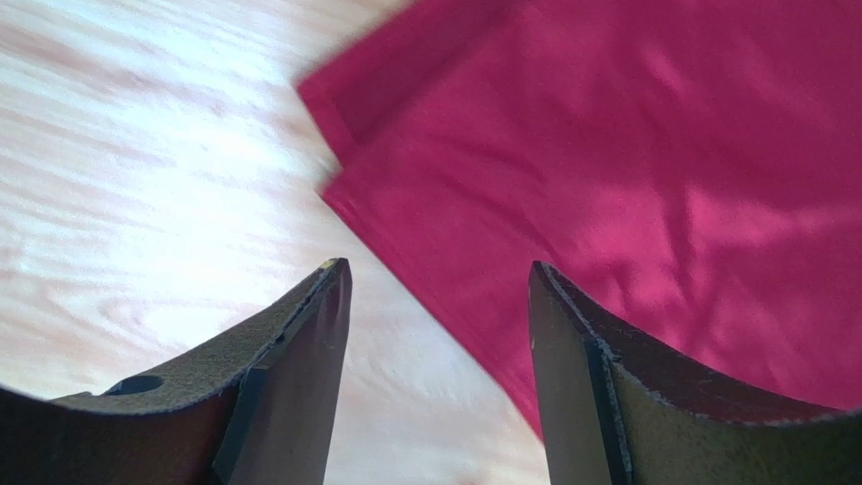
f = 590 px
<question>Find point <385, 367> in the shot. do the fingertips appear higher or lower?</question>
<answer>higher</answer>
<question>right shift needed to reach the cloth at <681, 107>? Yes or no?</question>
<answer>yes</answer>
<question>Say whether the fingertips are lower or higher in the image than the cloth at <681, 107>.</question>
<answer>lower</answer>
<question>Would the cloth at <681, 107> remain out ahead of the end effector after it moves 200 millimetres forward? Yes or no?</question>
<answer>no</answer>
